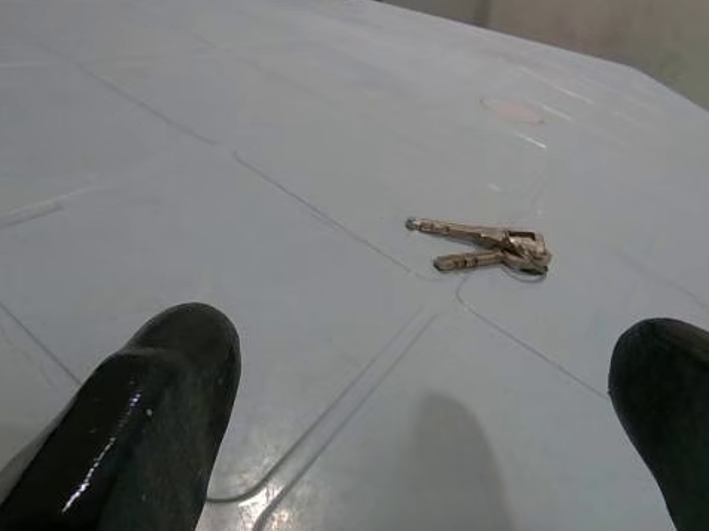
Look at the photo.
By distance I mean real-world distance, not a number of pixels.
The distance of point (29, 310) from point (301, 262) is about 3 inches.
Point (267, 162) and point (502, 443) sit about 6 inches from each other.
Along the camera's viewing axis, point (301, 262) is 8 inches out.
